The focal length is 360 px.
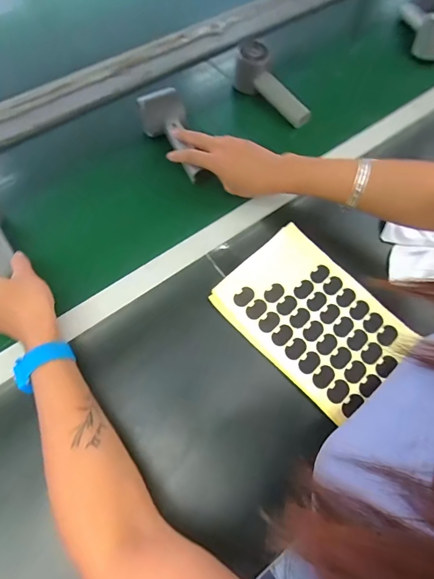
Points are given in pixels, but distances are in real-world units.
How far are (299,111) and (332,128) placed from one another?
592 mm

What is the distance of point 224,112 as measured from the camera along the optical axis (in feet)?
2.092

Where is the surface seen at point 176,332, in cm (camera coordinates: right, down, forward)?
(-4.9, 5.1, 42.9)

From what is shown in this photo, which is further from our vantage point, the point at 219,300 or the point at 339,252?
the point at 339,252

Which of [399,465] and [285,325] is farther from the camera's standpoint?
[285,325]

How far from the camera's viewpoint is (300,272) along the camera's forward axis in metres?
0.464

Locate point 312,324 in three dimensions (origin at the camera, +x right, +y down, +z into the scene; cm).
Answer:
(11.7, 4.3, 44.0)

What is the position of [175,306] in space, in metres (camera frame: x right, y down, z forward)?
(-0.049, 0.020, 0.425)

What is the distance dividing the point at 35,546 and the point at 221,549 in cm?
18.7

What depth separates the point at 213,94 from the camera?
2.069 ft

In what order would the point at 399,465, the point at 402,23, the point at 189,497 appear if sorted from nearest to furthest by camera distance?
the point at 399,465 → the point at 189,497 → the point at 402,23

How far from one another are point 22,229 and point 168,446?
1.614ft

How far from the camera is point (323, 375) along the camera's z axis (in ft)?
1.367

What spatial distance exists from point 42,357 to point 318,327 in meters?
0.306

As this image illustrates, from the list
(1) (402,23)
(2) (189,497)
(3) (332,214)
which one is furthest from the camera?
(1) (402,23)

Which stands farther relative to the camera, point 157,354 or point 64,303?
point 64,303

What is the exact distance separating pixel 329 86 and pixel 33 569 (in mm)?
992

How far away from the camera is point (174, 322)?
1.404ft

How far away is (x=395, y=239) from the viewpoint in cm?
49.7

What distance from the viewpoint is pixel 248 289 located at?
0.449 metres

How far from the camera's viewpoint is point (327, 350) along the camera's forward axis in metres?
0.429

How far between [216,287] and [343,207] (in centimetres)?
19.9

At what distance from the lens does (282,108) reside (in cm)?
57.0
